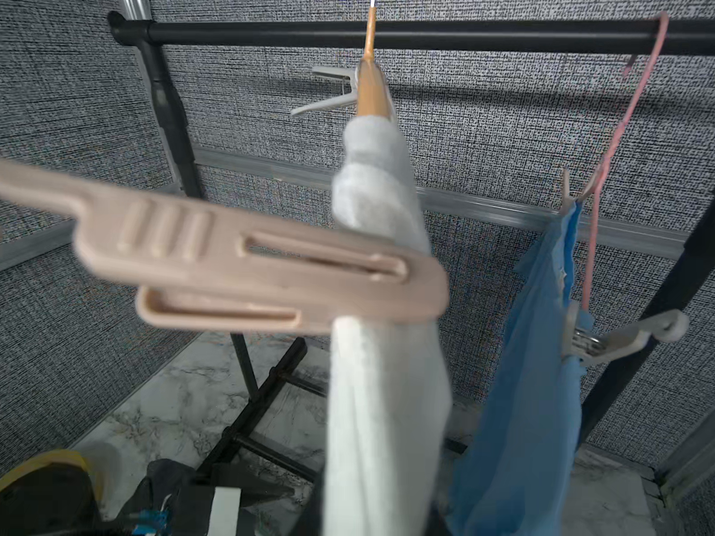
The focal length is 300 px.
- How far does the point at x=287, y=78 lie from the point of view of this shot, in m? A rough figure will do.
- 0.57 metres
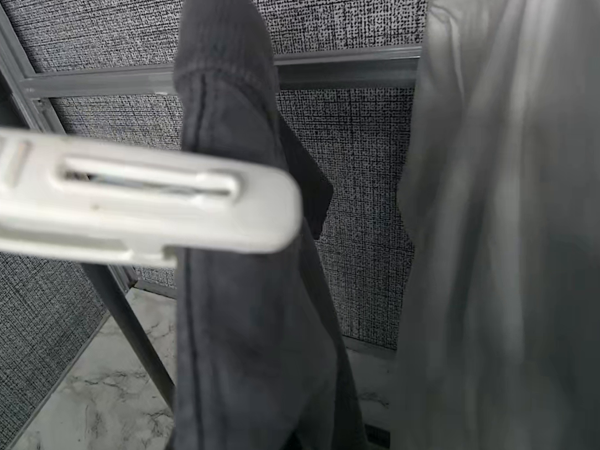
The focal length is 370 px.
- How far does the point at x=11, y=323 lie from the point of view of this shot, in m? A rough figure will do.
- 0.63 metres
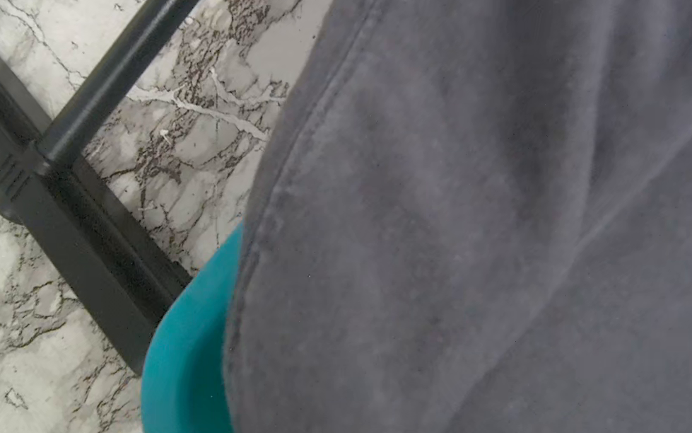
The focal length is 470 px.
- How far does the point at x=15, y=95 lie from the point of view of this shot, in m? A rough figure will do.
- 0.24 metres
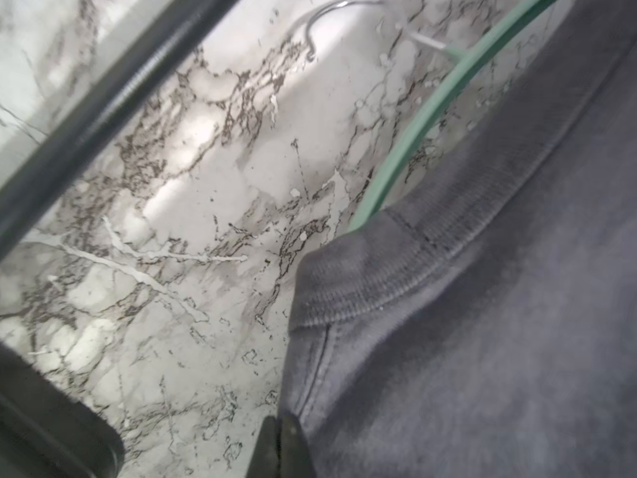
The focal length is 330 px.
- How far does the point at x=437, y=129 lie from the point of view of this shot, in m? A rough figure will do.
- 0.20 metres
